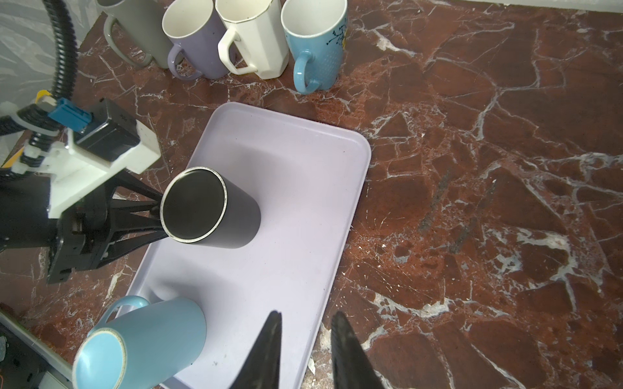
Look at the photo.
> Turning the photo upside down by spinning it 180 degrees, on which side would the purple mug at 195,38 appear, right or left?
Right.
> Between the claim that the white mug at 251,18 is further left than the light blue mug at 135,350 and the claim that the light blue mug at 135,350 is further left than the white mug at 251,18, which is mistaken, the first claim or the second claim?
The first claim.
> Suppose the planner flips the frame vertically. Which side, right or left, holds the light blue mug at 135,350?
Left.
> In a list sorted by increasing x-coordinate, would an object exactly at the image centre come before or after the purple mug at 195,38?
After.
